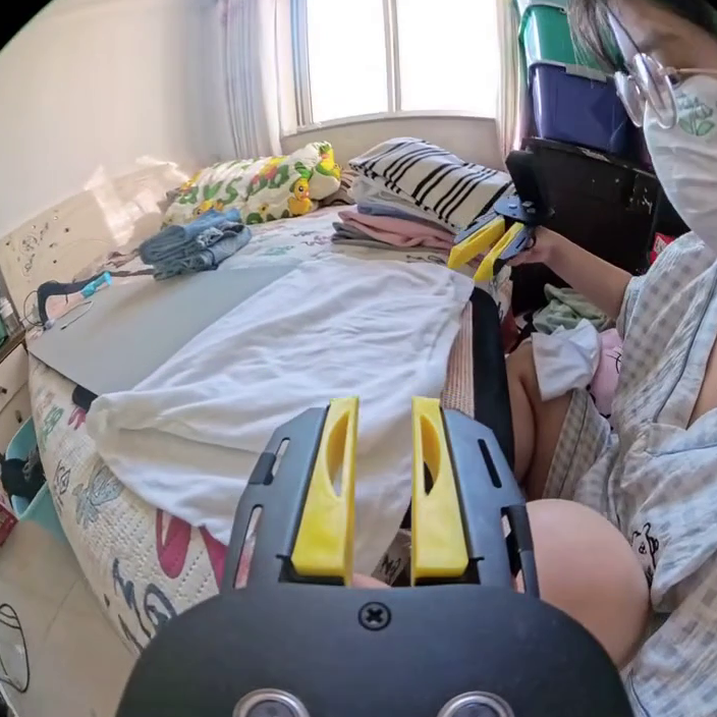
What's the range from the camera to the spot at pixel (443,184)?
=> Approx. 672 millimetres
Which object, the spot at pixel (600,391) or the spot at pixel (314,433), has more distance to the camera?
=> The spot at pixel (600,391)
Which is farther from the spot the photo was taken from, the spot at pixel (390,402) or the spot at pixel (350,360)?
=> The spot at pixel (350,360)
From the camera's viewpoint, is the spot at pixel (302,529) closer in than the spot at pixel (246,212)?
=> Yes
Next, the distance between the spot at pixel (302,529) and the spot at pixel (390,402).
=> Approx. 220 millimetres
